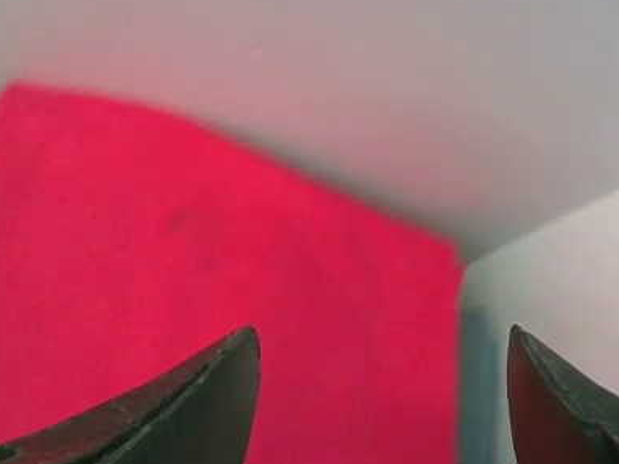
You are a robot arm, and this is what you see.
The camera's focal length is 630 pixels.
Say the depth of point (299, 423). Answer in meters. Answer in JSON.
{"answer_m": 0.269}

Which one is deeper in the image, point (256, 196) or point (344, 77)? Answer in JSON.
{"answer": "point (256, 196)"}

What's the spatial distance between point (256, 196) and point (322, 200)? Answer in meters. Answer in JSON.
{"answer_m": 0.035}

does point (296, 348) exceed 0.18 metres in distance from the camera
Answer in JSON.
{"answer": true}

